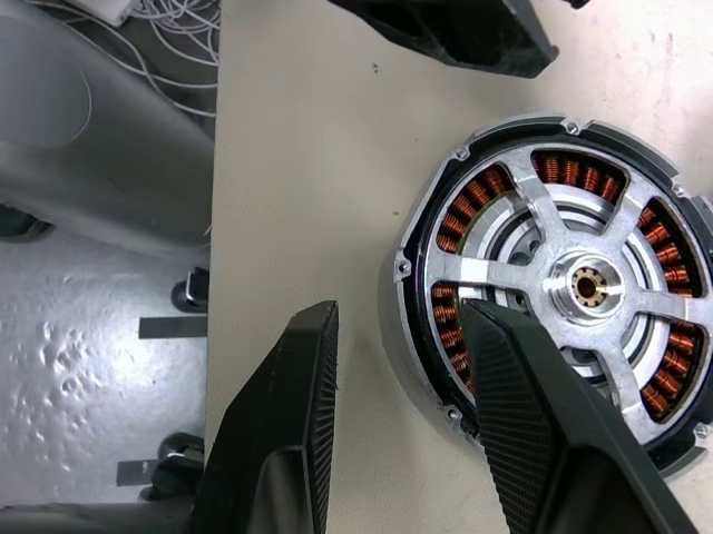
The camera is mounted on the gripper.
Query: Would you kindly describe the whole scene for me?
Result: A pale work surface fills the middle and right of the view, and a round motor-like part with a silver spoked frame and copper coils rests on it. Black gripper fingers reach in from the bottom, and another dark part shows at the top. To the left, beyond the table edge, there are a shiny grey floor, large grey rounded shapes and some white cables.
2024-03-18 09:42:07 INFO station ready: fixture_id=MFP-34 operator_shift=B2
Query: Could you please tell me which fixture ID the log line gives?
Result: The fixture ID is MFP-34.
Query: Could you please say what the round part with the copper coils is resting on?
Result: It is resting on the pale tabletop.
Query: Pixel 56,369 nearer to the lens than the round dark-rimmed motor housing seen at 607,129? Return a boolean.
Result: false
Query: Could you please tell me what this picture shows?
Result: It shows a round electric motor with copper windings on a pale tabletop, with black ribbed gripper fingers in the foreground.
